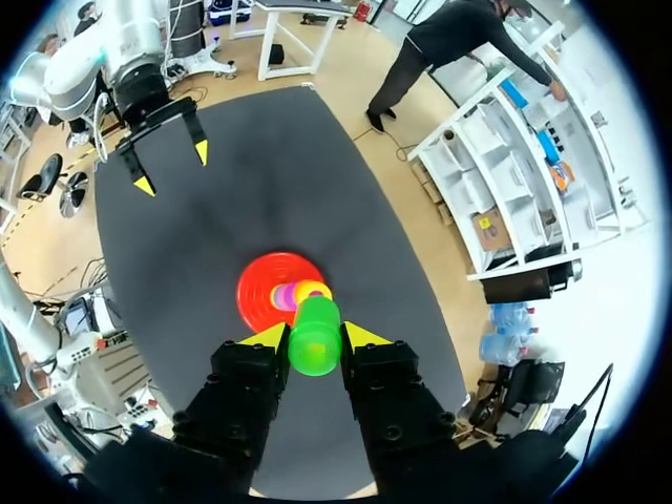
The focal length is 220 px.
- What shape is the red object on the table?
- Round, like a disc
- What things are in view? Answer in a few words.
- Robot arms, grippers, green cup-like object, red disc, dark table, person, white shelves, water bottles
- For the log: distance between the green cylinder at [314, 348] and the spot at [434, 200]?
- 1.74 m
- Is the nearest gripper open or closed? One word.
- Closed
